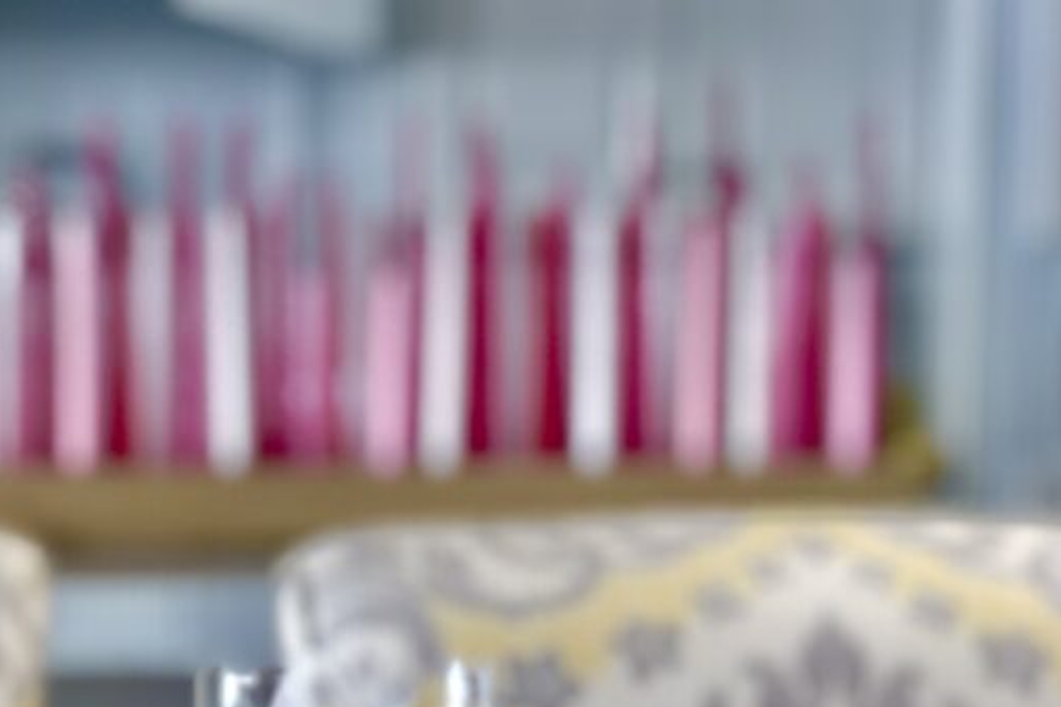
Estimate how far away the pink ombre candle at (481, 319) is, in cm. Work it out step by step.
Endpoints: (483, 139), (481, 460)
Real size ≈ 27.8 cm
Size in pixels = √((483 - 481)² + (460 - 139)²) = 321 px
Focal length ≈ 5590 px
Distance = focal length · real size / size in pixels = 5590 · 27.8 / 321 = 484.1 cm
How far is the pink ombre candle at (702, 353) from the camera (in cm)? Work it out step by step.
Endpoints: (704, 208), (695, 470)
Real size ≈ 22.4 cm
Size in pixels = √((704 - 695)² + (470 - 208)²) = 262 px
Distance = focal length · real size / size in pixels = 5590 · 22.4 / 262 = 477.9 cm
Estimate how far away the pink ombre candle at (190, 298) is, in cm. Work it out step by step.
Endpoints: (188, 133), (186, 466)
Real size ≈ 28.7 cm
Size in pixels = √((188 - 186)² + (466 - 133)²) = 333 px
Distance = focal length · real size / size in pixels = 5590 · 28.7 / 333 = 481.8 cm
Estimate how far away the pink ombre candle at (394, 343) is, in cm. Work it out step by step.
Endpoints: (396, 219), (387, 471)
Real size ≈ 21.7 cm
Size in pixels = √((396 - 387)² + (471 - 219)²) = 252 px
Distance = focal length · real size / size in pixels = 5590 · 21.7 / 252 = 481.4 cm
